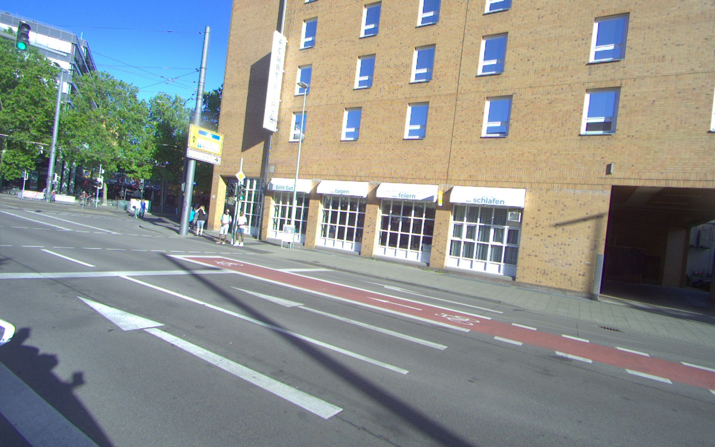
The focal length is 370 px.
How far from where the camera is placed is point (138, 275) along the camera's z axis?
805 centimetres

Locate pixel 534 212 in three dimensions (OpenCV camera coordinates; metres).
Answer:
(7.34, -0.82, 15.32)

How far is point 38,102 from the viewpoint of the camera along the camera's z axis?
46844 mm

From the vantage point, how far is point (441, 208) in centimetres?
1742

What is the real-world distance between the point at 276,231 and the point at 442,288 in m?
13.3

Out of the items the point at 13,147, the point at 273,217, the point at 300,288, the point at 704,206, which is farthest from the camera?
the point at 13,147

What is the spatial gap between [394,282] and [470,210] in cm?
615

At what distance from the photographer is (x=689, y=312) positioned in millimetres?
13035

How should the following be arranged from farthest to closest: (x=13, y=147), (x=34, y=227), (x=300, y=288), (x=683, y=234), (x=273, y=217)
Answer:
(x=13, y=147) > (x=683, y=234) > (x=273, y=217) > (x=34, y=227) > (x=300, y=288)

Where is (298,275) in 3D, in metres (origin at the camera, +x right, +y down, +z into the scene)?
(-1.93, 1.28, 11.60)

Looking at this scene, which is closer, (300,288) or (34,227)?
(300,288)

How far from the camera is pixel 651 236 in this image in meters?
26.3

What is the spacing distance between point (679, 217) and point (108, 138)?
6478cm

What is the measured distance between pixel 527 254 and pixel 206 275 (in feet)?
41.1

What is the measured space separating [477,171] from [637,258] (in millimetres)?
15816

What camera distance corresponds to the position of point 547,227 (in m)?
15.1

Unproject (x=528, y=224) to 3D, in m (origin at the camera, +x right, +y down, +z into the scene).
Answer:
(7.09, -0.39, 15.41)

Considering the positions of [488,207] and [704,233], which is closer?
[488,207]

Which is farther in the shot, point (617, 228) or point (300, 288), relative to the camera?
point (617, 228)

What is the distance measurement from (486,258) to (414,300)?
7.91m

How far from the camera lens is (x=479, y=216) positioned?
16.7m

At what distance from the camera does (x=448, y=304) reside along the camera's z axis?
10.0 meters

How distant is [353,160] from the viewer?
20110 millimetres
